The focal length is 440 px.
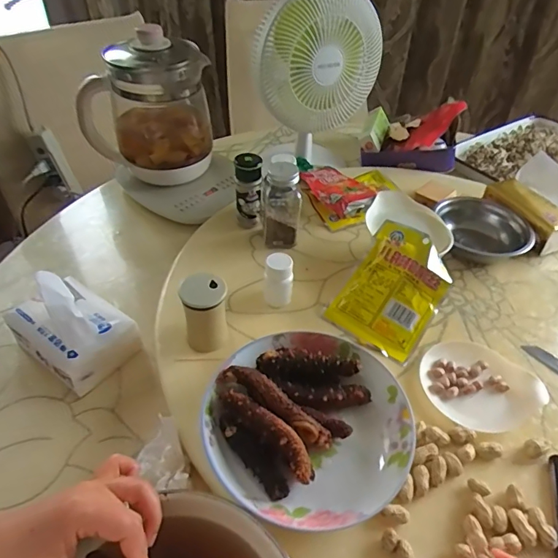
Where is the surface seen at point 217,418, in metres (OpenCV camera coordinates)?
(-0.058, 0.132, 0.414)

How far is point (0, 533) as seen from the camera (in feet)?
0.99

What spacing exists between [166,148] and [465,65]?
3.782ft

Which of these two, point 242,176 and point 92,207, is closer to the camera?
point 242,176

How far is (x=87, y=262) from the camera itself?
25.69 inches

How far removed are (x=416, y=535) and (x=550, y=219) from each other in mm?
478

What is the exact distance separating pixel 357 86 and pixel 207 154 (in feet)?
0.88

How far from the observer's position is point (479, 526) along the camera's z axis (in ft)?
1.21

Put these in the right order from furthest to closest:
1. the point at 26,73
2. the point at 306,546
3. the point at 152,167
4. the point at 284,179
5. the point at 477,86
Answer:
the point at 477,86 > the point at 26,73 > the point at 152,167 > the point at 284,179 > the point at 306,546

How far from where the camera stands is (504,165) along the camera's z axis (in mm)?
847

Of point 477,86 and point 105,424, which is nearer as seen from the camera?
point 105,424

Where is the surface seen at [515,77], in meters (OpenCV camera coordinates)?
(0.740, -0.630, 1.374)

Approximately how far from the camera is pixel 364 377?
0.46m

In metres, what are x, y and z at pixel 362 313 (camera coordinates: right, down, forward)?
(0.100, 0.041, 0.531)

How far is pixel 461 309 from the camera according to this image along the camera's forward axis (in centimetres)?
55.9

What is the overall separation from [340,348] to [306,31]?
0.46 metres

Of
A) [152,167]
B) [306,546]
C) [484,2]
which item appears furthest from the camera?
[484,2]

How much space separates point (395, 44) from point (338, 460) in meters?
1.38

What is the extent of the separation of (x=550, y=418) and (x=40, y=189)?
97.4 cm

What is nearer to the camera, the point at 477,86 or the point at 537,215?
the point at 537,215

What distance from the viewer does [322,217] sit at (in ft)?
2.23

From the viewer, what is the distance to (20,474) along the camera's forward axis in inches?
17.03

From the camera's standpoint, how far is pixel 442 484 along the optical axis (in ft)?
1.33
